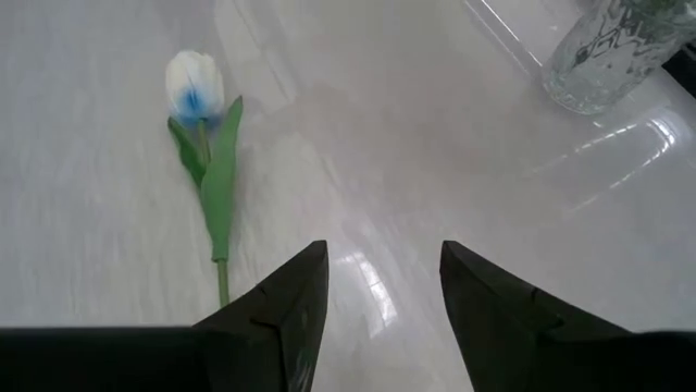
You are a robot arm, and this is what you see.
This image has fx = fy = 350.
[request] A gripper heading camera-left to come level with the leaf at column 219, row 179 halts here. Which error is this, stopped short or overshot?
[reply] stopped short
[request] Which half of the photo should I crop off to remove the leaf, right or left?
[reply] left
